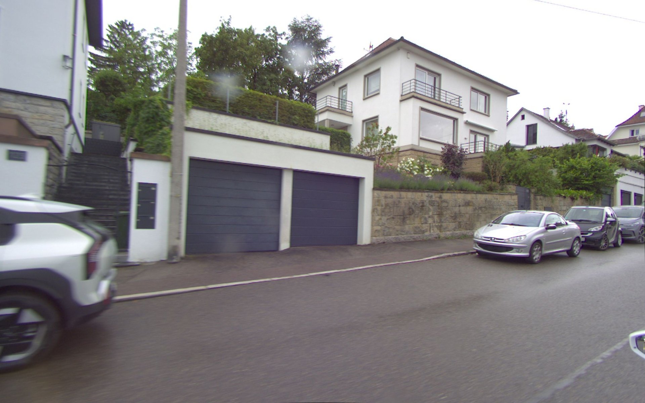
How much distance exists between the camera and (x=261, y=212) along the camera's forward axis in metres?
9.65

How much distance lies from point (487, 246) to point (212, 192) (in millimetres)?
7707

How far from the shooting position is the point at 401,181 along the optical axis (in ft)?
41.0

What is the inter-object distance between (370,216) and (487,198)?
7.24 m

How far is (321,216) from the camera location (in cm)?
1074

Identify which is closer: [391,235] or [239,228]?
[239,228]

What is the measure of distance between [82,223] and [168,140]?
188 inches

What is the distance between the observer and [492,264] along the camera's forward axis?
27.6ft

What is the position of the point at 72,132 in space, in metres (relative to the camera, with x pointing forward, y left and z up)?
(15.79, 12.05, 3.27)

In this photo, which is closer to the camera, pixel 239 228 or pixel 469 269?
pixel 469 269

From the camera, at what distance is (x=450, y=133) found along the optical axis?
22473 millimetres

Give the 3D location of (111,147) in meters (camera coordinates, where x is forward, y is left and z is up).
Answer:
(24.16, 15.60, 3.93)

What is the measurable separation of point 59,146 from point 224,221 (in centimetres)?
732

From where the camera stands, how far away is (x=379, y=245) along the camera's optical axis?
10548mm

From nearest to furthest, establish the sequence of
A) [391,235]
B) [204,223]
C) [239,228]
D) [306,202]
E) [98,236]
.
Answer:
[98,236] < [204,223] < [239,228] < [306,202] < [391,235]

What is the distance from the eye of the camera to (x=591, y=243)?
1183cm

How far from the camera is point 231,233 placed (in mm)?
9131

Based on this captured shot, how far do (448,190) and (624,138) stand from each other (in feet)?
187

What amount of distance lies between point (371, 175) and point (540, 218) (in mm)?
5572

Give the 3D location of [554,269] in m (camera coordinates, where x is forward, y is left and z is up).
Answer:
(7.80, -5.42, -1.49)

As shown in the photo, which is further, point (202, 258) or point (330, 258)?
point (330, 258)

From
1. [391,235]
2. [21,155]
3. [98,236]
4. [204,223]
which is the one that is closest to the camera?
[98,236]

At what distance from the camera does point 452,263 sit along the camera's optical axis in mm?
8273
